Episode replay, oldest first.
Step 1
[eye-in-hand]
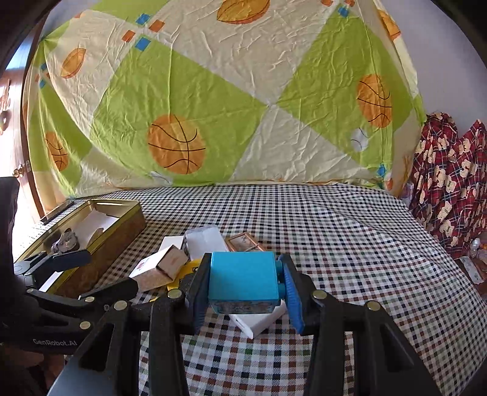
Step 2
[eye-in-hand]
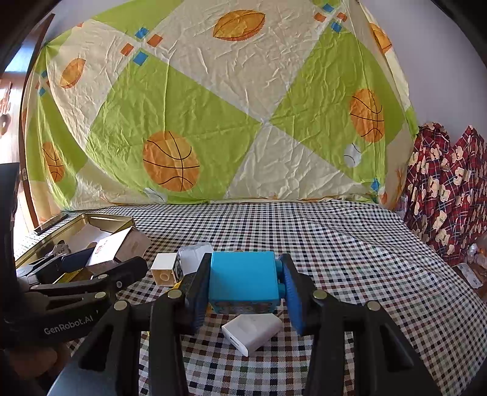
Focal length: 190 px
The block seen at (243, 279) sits 9.7cm from the camera.
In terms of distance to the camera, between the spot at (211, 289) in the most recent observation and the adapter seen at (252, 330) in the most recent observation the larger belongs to the adapter seen at (252, 330) in the most recent observation.
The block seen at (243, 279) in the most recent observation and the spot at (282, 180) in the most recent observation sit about 39.5cm from each other.
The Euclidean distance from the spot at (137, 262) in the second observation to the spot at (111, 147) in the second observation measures 45.0cm.
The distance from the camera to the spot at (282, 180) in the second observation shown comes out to 46.4cm.
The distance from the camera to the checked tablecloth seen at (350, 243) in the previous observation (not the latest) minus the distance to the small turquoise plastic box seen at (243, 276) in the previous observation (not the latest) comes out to 16.9cm.
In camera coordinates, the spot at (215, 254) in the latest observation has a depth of 10.9cm.
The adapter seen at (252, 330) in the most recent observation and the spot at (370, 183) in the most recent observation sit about 51.2cm from each other.
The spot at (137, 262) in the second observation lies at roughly 12.7cm from the camera.
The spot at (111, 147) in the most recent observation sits 40.0cm from the camera.
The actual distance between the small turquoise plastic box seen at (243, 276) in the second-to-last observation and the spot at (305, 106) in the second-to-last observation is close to 43.0cm.
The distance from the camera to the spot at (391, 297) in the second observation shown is 17.3cm.
